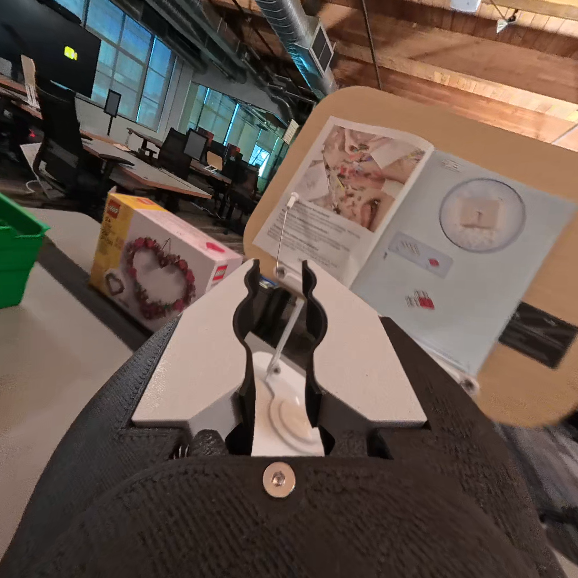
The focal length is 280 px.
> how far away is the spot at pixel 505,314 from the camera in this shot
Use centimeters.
24.3 cm from the camera.
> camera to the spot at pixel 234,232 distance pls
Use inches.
Estimated at 179.0 in.
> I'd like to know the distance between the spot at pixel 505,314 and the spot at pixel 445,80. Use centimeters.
Looks like 571.4 cm.
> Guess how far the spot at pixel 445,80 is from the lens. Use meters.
About 4.365 m.
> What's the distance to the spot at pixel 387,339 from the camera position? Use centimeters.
The camera is 8.7 cm from the spot at pixel 387,339.
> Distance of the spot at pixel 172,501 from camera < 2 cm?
No
